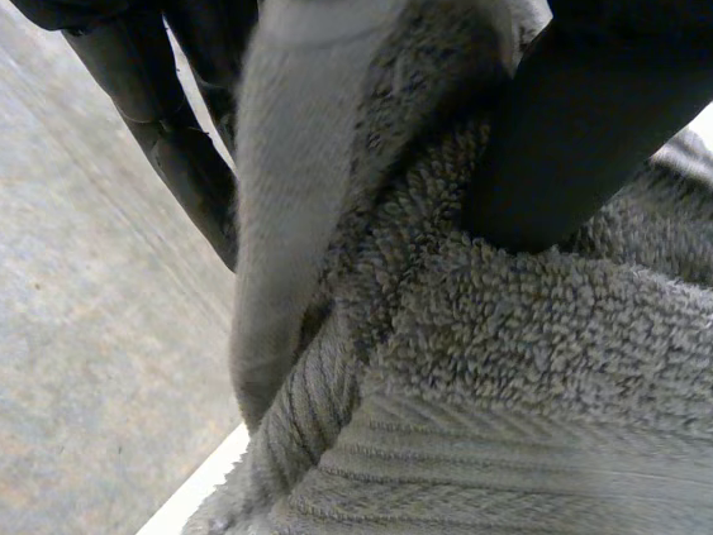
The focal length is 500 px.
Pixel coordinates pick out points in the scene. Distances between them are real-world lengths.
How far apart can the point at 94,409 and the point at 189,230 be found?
251 mm

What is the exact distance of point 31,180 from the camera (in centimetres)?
56.6

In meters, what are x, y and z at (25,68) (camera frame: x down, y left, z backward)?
(-0.219, 0.363, -0.556)

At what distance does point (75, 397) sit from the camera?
1.974 feet

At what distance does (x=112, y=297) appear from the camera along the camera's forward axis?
62.0 centimetres

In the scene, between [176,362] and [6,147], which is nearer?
[6,147]

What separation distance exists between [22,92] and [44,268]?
195mm

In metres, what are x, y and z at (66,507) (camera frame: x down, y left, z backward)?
(0.291, 0.350, -0.600)

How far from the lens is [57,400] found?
0.591 metres

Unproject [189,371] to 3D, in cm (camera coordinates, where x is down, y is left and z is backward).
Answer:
(14.1, 22.7, -67.8)

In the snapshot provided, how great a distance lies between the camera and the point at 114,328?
62.2 cm

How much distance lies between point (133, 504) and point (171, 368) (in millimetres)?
179

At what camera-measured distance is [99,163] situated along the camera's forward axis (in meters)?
0.604

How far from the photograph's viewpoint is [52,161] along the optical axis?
576mm

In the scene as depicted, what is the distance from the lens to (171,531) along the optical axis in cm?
60.8

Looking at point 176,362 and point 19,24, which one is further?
point 176,362

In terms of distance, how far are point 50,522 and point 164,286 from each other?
1.011 feet

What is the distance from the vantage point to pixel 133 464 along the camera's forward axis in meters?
0.642

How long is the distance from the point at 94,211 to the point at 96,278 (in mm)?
81

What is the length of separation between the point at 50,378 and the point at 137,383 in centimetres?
9.7
